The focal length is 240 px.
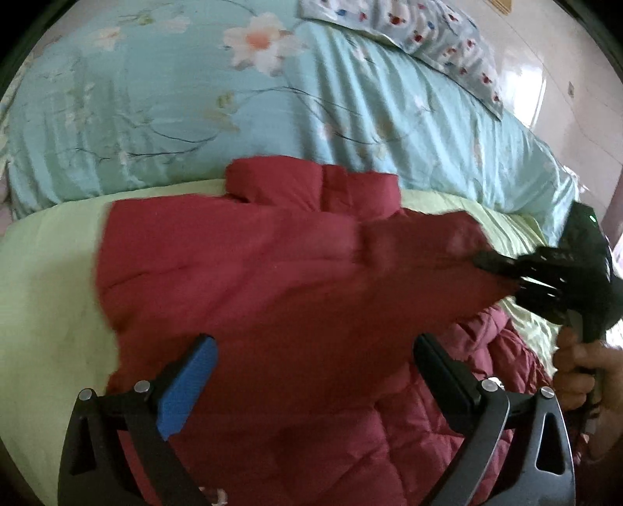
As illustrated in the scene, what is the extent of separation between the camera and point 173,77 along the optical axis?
8.89 inches

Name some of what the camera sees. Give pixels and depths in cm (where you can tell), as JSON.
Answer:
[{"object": "spotted pillow", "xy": [421, 35]}, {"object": "red padded jacket", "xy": [272, 295]}, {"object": "light blue flowered quilt", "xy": [194, 97], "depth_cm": 25.4}]

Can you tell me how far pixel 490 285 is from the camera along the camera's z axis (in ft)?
0.552

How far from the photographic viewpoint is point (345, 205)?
0.314 m

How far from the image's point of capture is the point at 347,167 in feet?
1.222

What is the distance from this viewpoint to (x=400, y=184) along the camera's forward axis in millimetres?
403

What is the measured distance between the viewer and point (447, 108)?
1.131 ft

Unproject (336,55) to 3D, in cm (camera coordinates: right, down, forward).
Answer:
(3.4, -28.1, 25.5)

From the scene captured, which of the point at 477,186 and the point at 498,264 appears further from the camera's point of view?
the point at 477,186

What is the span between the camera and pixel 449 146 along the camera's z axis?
1.251 ft

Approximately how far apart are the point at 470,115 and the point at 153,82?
1.880 feet

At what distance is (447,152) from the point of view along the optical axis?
38.4 centimetres

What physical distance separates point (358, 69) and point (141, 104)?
321 mm

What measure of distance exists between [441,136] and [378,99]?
15.0 cm

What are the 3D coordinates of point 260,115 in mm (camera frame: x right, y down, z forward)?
(-72, -195, 293)

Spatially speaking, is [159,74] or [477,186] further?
[477,186]

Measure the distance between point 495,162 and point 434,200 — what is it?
0.267 metres

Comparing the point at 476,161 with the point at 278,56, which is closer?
the point at 278,56
